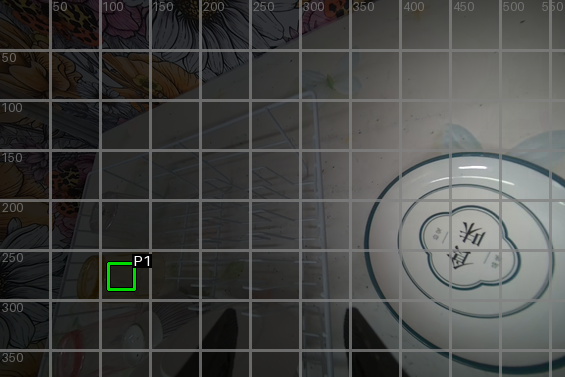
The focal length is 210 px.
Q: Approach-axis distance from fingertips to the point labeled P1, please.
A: Approx. 174 mm
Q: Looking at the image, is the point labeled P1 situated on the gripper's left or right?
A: Left
